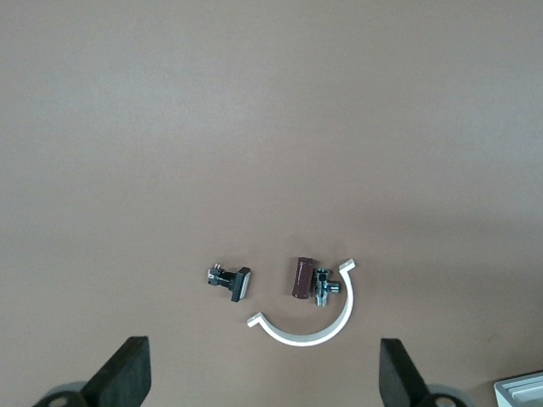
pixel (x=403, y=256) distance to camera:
0.618 meters
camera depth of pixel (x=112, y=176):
0.632 meters
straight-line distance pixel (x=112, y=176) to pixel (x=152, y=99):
0.139 meters
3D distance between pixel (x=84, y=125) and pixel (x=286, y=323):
0.453 meters
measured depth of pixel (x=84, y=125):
0.624 meters
